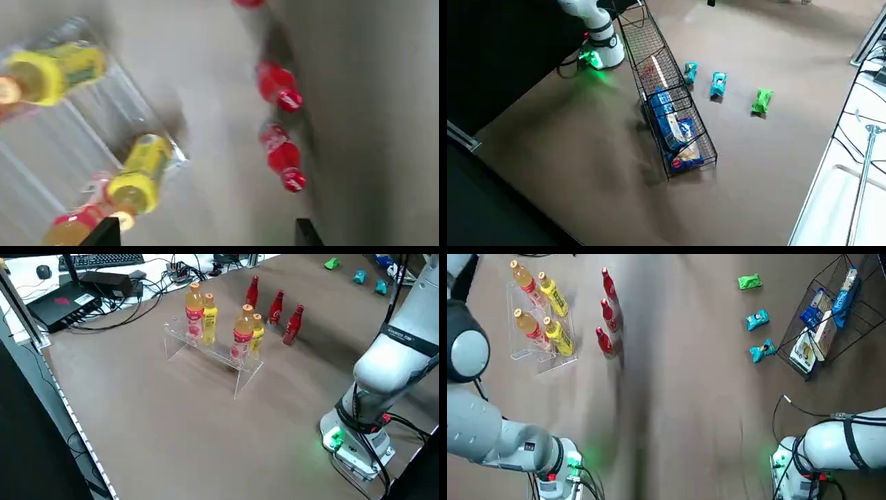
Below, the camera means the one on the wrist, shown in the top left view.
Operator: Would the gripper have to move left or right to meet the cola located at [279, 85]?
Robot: Right
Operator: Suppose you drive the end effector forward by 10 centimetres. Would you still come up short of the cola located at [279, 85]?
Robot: Yes
